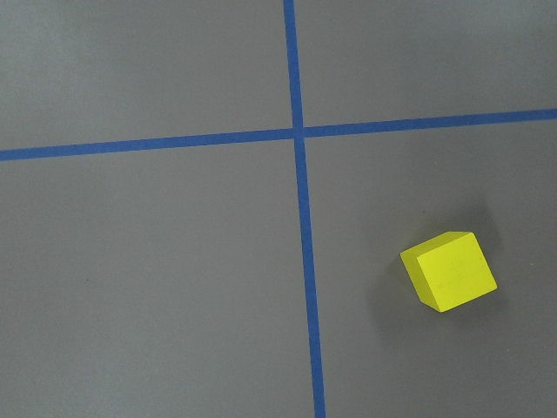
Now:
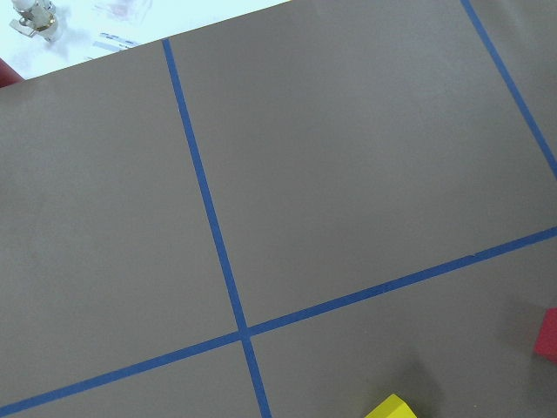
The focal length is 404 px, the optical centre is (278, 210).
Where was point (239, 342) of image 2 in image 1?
[292, 140]
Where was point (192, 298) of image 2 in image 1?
[248, 80]
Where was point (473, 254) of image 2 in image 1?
out of view
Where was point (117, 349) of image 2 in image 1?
[153, 117]
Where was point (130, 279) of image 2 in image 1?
[179, 43]
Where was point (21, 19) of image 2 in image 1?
out of view
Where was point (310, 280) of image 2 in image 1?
[387, 92]
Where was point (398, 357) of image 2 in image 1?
[463, 196]
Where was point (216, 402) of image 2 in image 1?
[253, 197]
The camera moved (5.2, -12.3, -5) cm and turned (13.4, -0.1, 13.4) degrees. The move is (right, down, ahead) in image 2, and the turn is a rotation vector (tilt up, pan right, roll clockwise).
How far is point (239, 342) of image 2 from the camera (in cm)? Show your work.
Same point in image 1: (292, 140)
Lens distortion: small
Corrected for the turn = (292, 140) rotated by (-13.4, 0.1, -13.4) degrees = (287, 233)
Disparity in y = 233 - 342 = -109 px
Pixels from centre = 233 - 210 = 23 px
Depth = (focal length * move down - pixels from centre * move ahead) / disparity = (404 * (-12.3) - 23 * (-5)) / (-109) = (-4969.2 - (-115)) / (-109) = -4854.2 / (-109) = 44.5 cm
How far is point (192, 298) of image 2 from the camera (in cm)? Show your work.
Same point in image 1: (248, 80)
Lens distortion: small
Corrected for the turn = (248, 80) rotated by (-13.4, 0.1, -13.4) degrees = (233, 188)
Disparity in y = 188 - 298 = -110 px
Pixels from centre = 188 - 210 = -22 px
Depth = (focal length * move down - pixels from centre * move ahead) / disparity = (404 * (-12.3) - (-22) * (-5)) / (-110) = (-4969.2 - 110) / (-110) = -5079.2 / (-110) = 46.2 cm
